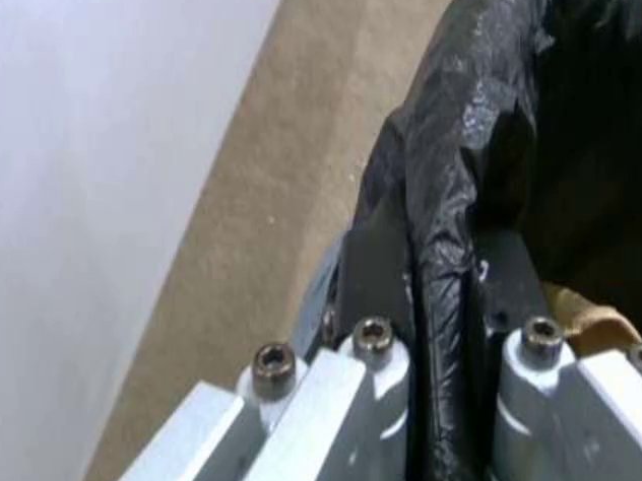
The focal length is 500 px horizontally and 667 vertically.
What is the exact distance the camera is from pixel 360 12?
86.0cm

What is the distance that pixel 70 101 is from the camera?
354 millimetres

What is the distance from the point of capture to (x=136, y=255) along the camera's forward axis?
1.653 feet

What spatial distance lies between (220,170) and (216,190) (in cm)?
2.4

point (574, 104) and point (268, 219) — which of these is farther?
point (268, 219)

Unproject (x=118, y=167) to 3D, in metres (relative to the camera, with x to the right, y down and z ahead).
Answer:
(-0.167, -0.046, 0.435)

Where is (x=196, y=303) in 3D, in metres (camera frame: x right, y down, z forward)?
(-0.140, 0.055, 0.595)

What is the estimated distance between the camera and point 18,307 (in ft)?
1.146

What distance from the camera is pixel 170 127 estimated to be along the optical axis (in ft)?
1.696

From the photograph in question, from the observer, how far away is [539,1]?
132 millimetres

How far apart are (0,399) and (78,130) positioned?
0.466ft

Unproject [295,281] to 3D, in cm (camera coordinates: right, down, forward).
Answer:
(-2.9, 3.8, 62.2)

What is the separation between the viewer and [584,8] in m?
0.141

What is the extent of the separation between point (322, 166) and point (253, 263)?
0.497 feet

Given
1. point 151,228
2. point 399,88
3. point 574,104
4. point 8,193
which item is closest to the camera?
point 574,104

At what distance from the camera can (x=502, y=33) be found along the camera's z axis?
0.118 m

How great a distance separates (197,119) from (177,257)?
127 mm

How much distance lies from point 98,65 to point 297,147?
36.1cm

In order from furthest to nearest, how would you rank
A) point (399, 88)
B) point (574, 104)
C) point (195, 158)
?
1. point (399, 88)
2. point (195, 158)
3. point (574, 104)

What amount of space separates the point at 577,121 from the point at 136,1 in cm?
35.3

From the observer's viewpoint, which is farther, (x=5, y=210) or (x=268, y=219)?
(x=268, y=219)

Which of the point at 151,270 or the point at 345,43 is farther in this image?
the point at 345,43

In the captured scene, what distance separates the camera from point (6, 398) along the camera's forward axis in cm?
35.7
